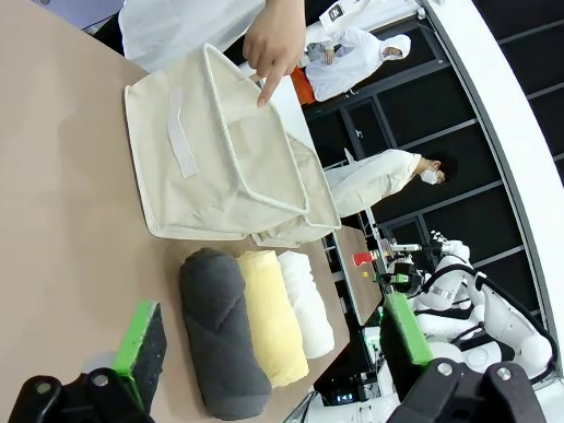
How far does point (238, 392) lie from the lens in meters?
0.417

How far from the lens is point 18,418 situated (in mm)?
76

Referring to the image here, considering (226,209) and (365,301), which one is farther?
(365,301)

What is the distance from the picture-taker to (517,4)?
349.7 centimetres

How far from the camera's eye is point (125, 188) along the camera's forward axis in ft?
1.463

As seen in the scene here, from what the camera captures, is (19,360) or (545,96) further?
(545,96)

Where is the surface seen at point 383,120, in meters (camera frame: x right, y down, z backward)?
(1.105, -0.979, -4.145)

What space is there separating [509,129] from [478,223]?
107.3cm

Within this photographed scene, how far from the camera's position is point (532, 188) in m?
3.472

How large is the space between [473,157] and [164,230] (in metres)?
4.126

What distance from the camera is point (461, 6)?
12.222 feet

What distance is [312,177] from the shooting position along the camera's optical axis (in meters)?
1.017

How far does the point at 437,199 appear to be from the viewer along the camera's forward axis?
13.369 ft

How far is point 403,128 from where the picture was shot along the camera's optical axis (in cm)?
409.6

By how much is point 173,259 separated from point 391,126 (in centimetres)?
400.6

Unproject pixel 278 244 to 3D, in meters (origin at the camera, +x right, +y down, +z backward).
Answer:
(-0.008, 0.071, -0.856)

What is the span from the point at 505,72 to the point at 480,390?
444.0 centimetres

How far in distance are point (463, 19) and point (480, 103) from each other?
0.993 m

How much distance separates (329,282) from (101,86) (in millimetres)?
933

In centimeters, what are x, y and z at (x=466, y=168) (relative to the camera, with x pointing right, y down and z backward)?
(198.7, -44.5, -394.8)

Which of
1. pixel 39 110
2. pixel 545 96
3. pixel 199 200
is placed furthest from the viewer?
pixel 545 96

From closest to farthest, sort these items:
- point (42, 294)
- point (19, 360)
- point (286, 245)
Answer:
point (19, 360), point (42, 294), point (286, 245)
